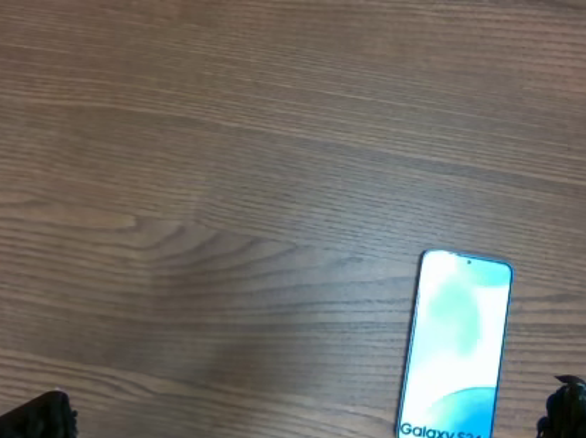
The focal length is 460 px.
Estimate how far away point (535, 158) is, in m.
0.392
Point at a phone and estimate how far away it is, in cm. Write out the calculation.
Pixel: (447, 401)
Edge pixels: (409, 347), (500, 359)
Size in the image = sqrt((500 - 409)**2 + (359 - 347)**2) = 92 px
True size ~ 7.4 cm
Depth = focal length * true size / size in the image = 460 * 7.4 / 92 = 37.0 cm
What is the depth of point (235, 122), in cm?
38.5
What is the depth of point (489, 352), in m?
0.367
